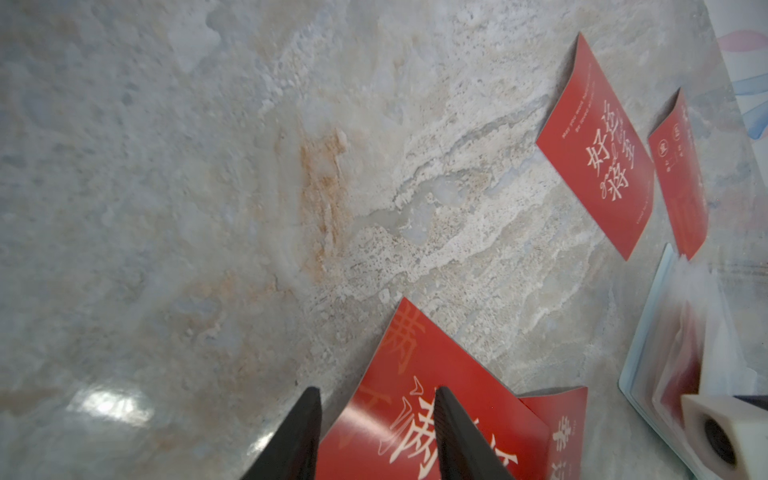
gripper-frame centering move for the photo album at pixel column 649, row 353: right 23.0 cm; down 9.1 cm
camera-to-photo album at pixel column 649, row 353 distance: 22.7 cm
